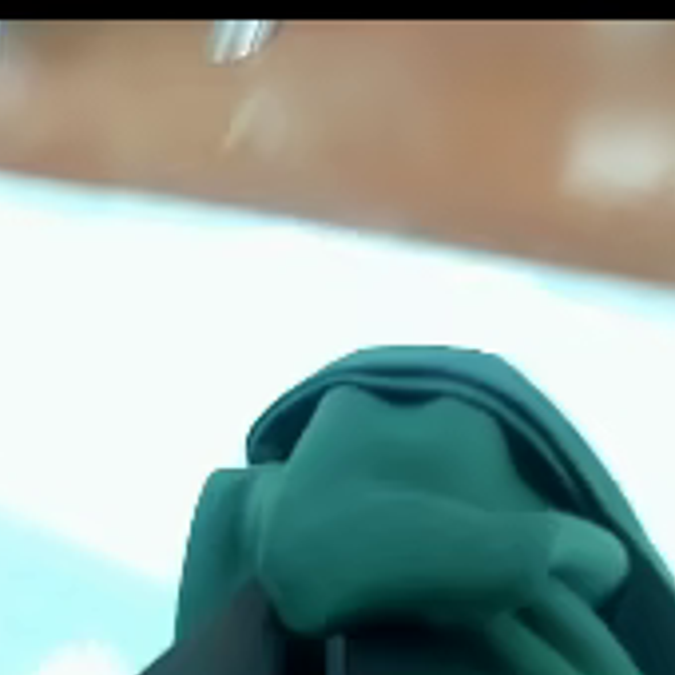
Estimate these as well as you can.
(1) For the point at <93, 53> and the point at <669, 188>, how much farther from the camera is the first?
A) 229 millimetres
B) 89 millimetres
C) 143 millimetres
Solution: C) 143 millimetres
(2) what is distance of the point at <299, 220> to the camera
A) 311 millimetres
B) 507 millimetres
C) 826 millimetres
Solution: C) 826 millimetres
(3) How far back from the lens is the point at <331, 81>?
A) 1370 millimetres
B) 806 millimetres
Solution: B) 806 millimetres
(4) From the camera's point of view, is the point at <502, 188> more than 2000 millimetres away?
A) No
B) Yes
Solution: A) No
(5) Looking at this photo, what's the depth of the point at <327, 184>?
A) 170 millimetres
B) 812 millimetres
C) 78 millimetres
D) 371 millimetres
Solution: B) 812 millimetres
